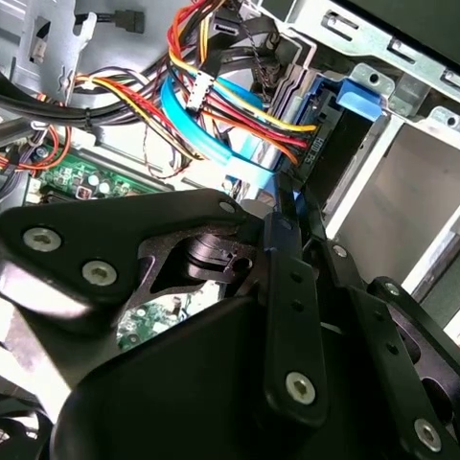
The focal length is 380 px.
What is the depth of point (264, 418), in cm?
6.2
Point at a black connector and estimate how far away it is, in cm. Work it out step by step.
Pixel: (129, 19)
Opposite edges: (112, 18), (145, 23)
Size in the image = √((145 - 112)² + (23 - 18)²) = 33 px
Real size ≈ 2.3 cm
Depth = focal length · real size / size in the image = 380 · 2.3 / 33 = 26.5 cm
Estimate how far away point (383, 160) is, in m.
0.299
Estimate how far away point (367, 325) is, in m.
0.090
